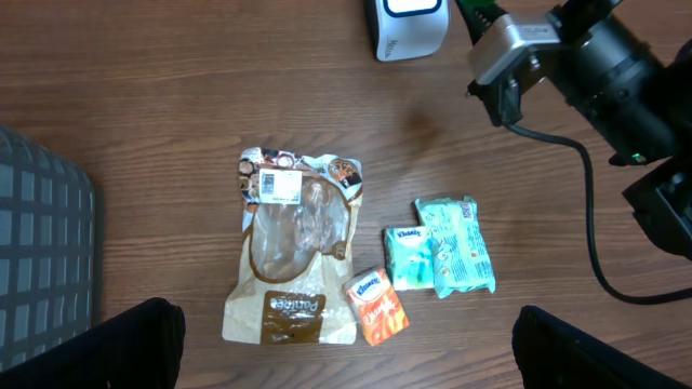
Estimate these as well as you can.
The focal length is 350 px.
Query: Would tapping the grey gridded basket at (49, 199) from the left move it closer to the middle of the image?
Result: yes
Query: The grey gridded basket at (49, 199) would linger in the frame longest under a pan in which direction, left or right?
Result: left
